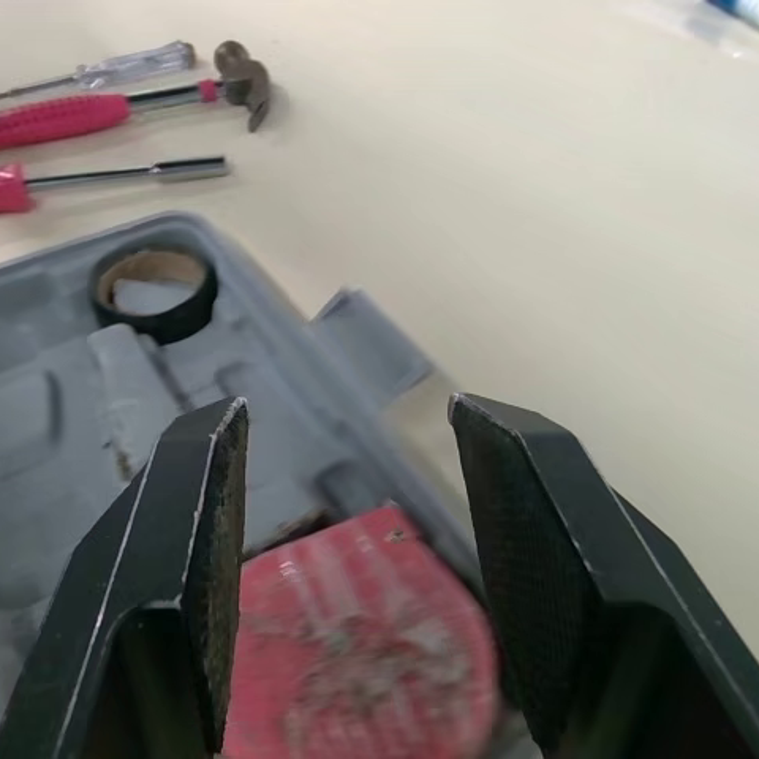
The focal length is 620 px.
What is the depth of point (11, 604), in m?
0.154
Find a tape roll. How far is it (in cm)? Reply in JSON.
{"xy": [136, 264], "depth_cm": 23.1}
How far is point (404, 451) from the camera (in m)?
0.183
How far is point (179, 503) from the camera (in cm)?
6.7
